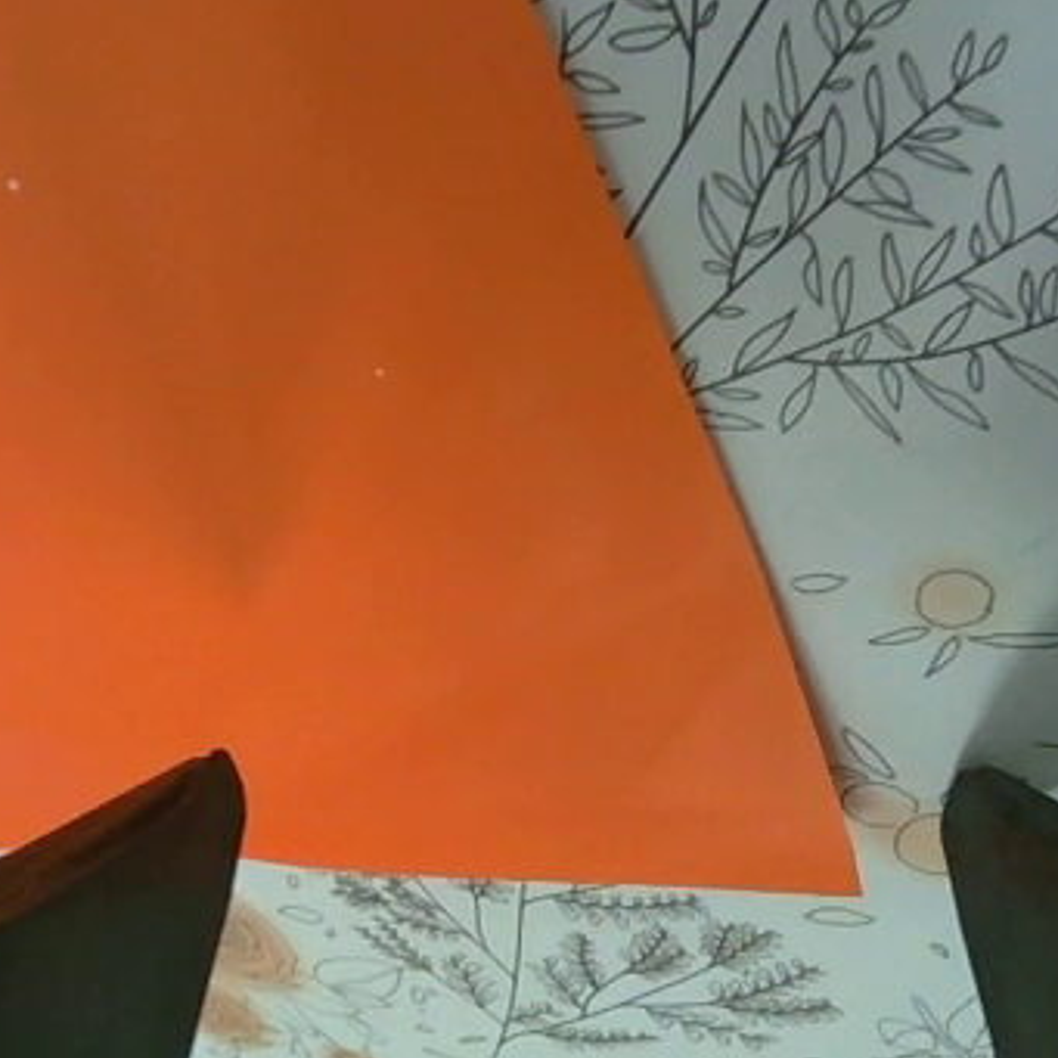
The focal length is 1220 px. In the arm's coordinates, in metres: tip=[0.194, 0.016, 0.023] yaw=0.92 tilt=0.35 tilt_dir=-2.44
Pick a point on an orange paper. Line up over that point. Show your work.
Orange paper: at (138, 364)
Spot straight below the gripper: (619, 719)
Gap right in the picture ≈ -0.059 m
Gap up in the picture ≈ 0.040 m
Picture right, in the arm's axes = (cos(yaw), sin(yaw)) = (cos(0.92), sin(0.92)) = (0.606, 0.796)
Picture up, in the arm's axes = (-sin(yaw), cos(yaw)) = (-0.796, 0.606)
Move = gap right × picture right + gap up × picture up = -0.059 × (0.606, 0.796) + 0.040 × (-0.796, 0.606) = (-0.068, -0.023) m
Target = tip + move = (0.194, 0.016) + (-0.068, -0.023) = (0.126, -0.007) m
Length of the move = √((-0.068)² + (-0.023)²) = 0.072 m
Lined up already (within 0.02 m)? 0.072 ≥ 0.02, so no
